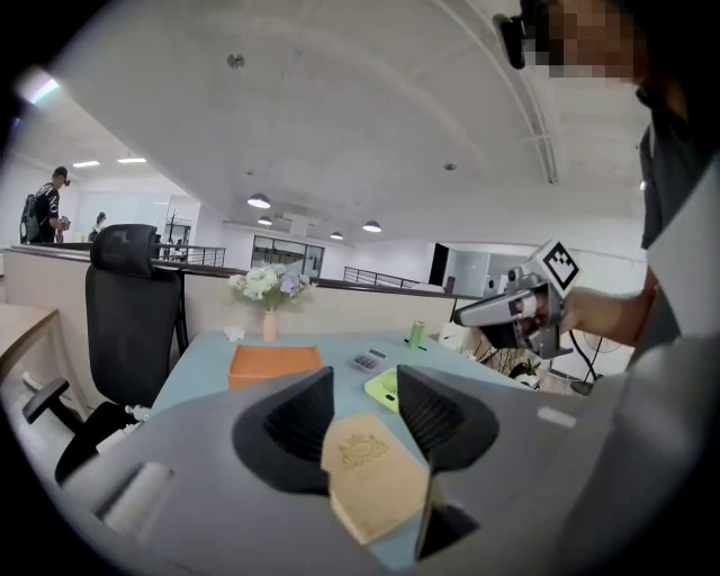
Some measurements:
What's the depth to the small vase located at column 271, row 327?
Approximately 24.3 inches.
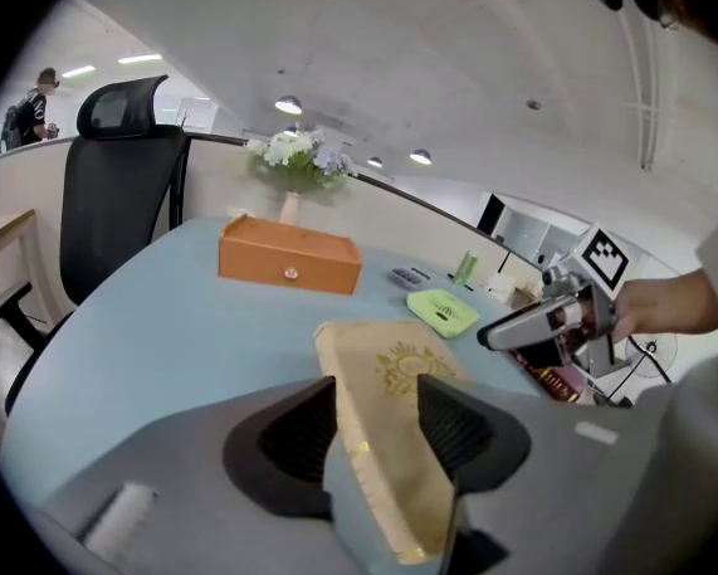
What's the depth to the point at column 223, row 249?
Approximately 10.5 inches.
